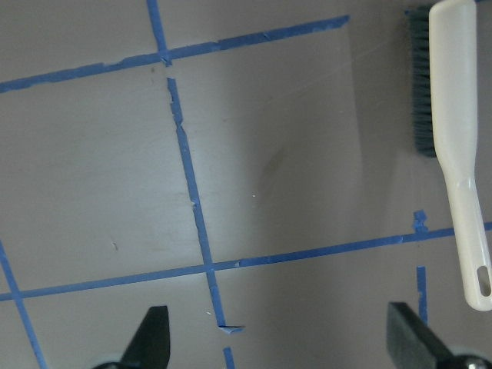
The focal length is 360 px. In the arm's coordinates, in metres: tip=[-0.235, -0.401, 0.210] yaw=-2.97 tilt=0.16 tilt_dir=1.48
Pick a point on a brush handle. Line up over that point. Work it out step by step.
Brush handle: at (451, 17)
Where the gripper would land: (268, 183)
Error right in the image ~ 0.147 m
Error up in the image ~ 0.154 m
Image right, in the arm's axes = (cos(yaw), sin(yaw)) = (cos(-2.97), sin(-2.97)) = (-0.985, -0.171)
Image up, in the arm's axes = (-sin(yaw), cos(yaw)) = (0.171, -0.985)
Move = error right * image right + error up * image up = 0.147 * (-0.985, -0.171) + 0.154 * (0.171, -0.985) = (-0.118, -0.177) m
Target = tip + move = (-0.235, -0.401) + (-0.118, -0.177) = (-0.353, -0.578) m
Length of the move = sqrt((-0.118)**2 + (-0.177)**2) = 0.213 m
Lined up before the move (within 0.02 m)? 0.213 >= 0.02, so no
